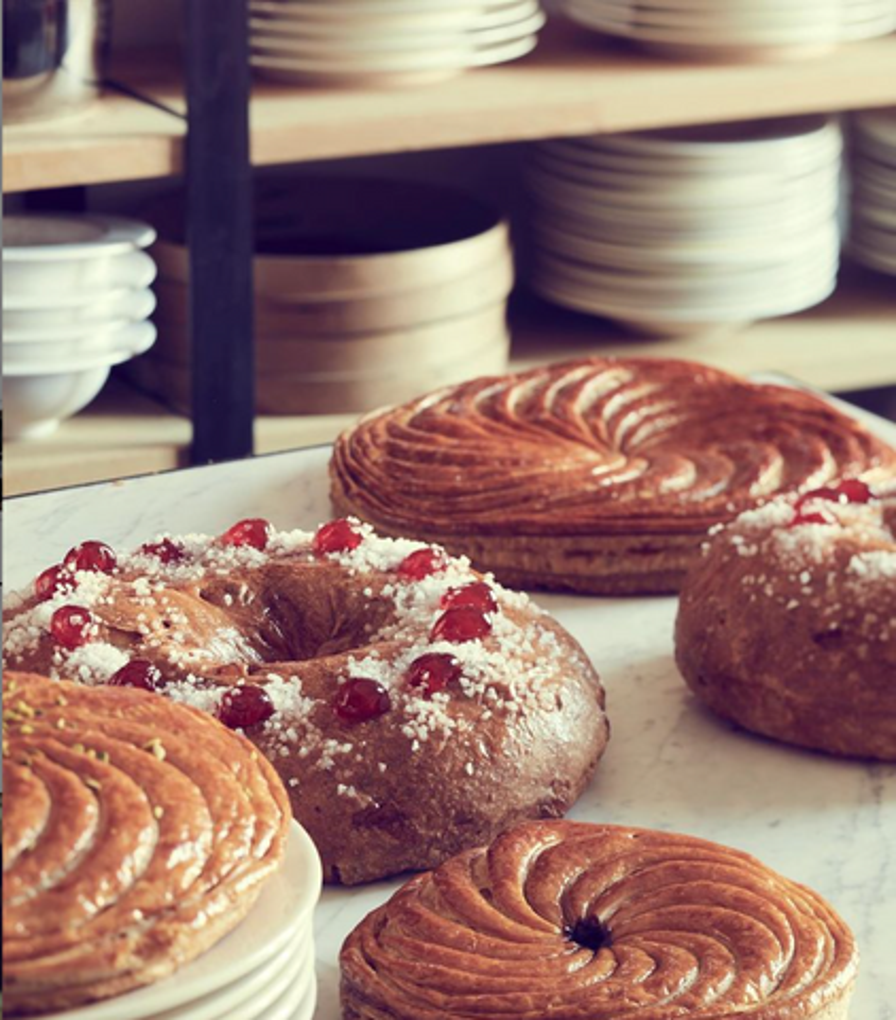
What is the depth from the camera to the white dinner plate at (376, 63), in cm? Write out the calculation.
Opposite edges: (253, 70), (529, 52)
True size across the view ≈ 35.6 cm
Apparent size = √((529 − 253)² + (70 − 52)²) = 277 px
Focal length ≈ 1920 px
Depth = focal length × true size ÷ apparent size = 1920 × 35.6 ÷ 277 = 246.8 cm
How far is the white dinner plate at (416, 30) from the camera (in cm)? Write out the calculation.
Opposite edges: (250, 28), (543, 24)
True size across the view ≈ 37.5 cm
Apparent size = √((543 − 250)² + (28 − 24)²) = 293 px
Depth = focal length × true size ÷ apparent size = 1920 × 37.5 ÷ 293 = 245.7 cm
